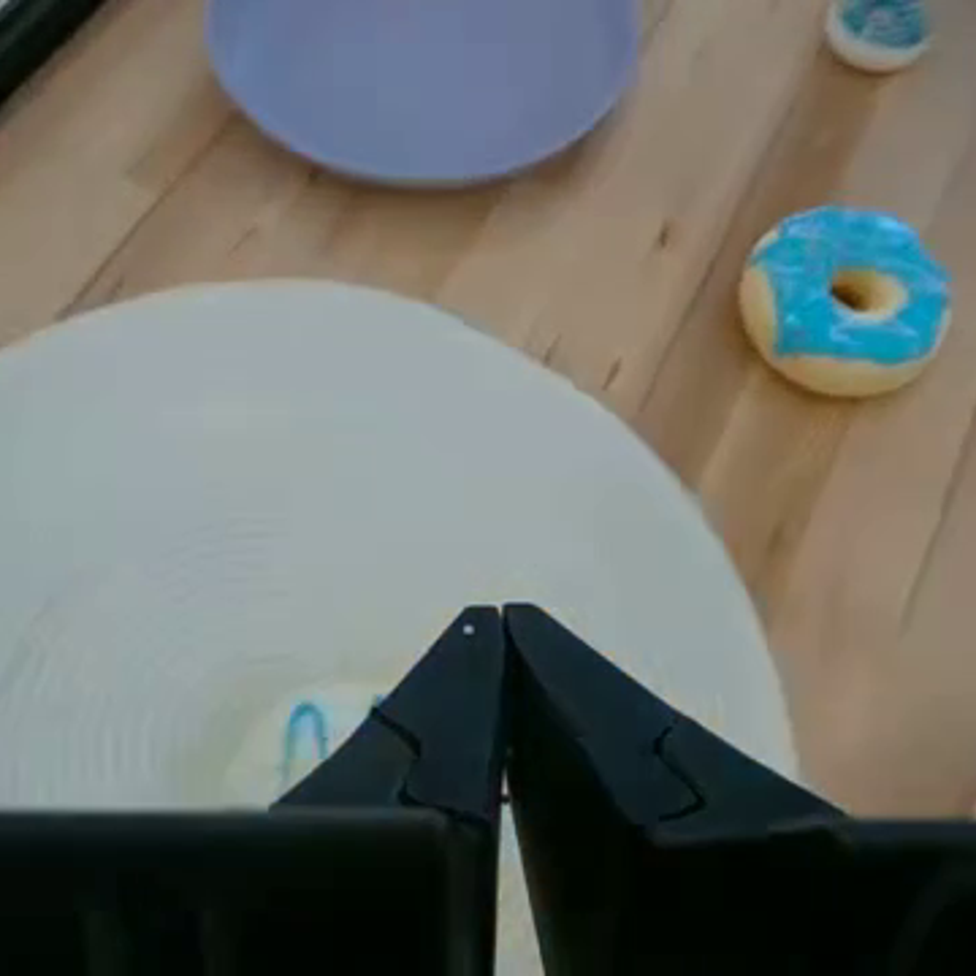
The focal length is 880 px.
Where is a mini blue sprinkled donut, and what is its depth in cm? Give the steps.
Location: (844, 286)
Edges: (741, 300), (950, 300)
Span in the image = 950 - 741 = 209 px
Actual span ≈ 8.0 cm
Distance from the camera = focal length × actual span / span in the image = 880 × 8.0 / 209 = 33.7 cm
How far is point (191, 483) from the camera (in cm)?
33.2
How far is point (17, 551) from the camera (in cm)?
31.9
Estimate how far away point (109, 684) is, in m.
0.302
